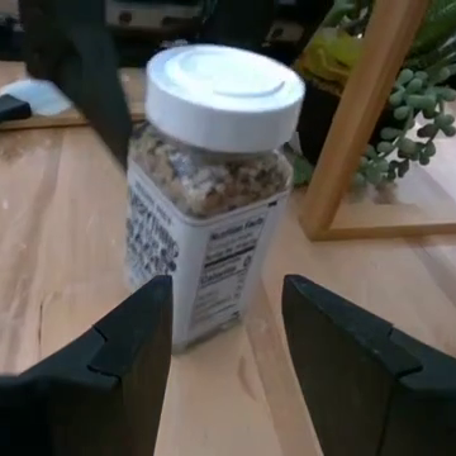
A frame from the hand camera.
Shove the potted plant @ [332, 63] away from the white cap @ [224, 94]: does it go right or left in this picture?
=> right
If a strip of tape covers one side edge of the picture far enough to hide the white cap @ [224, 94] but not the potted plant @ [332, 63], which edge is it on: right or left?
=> left
